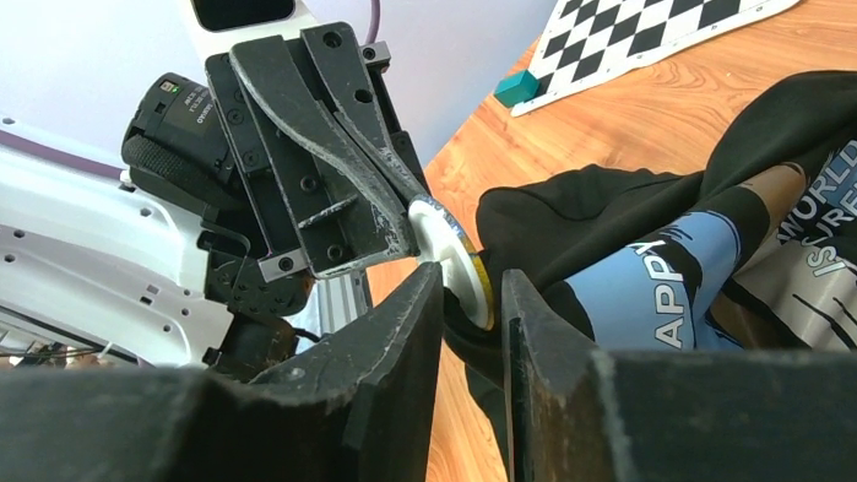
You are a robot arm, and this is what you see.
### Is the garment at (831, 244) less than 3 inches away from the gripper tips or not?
No

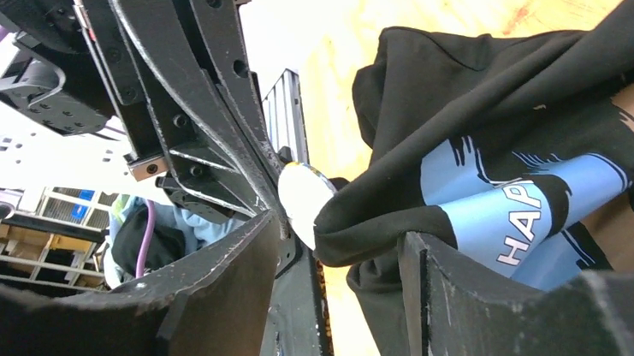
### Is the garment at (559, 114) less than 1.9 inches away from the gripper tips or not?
No

